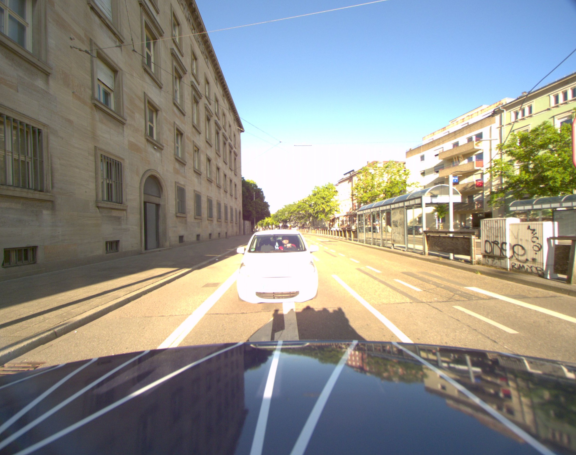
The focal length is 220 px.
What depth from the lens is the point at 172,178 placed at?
48.7 ft

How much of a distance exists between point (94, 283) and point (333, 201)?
2472 inches

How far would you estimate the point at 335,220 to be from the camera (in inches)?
2903

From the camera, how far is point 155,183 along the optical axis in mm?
13289

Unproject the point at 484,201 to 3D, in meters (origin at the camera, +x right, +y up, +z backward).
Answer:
(26.57, 3.52, -31.07)

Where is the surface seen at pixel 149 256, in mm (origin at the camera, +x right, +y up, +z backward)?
(-7418, -1548, -11527)

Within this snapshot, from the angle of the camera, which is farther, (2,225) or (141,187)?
(141,187)

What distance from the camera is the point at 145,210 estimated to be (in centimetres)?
1221

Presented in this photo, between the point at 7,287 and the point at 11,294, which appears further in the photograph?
the point at 7,287

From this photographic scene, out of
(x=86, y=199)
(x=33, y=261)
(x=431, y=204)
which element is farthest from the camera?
(x=431, y=204)

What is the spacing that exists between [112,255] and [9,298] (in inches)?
195

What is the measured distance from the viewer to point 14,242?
5886 mm

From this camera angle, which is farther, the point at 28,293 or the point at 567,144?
the point at 567,144

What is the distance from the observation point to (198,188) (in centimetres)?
1948

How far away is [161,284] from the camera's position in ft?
21.1

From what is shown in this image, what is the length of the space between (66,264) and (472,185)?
41.0m

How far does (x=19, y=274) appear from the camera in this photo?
5973 millimetres

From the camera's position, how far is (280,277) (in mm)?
4081

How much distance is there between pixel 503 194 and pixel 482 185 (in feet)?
8.60

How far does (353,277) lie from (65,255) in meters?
9.75

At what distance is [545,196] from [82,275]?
113 ft

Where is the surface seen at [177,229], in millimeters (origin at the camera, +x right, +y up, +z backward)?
(-7916, -150, -15450)

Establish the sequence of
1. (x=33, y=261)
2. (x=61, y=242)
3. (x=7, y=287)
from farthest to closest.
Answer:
(x=61, y=242) → (x=33, y=261) → (x=7, y=287)
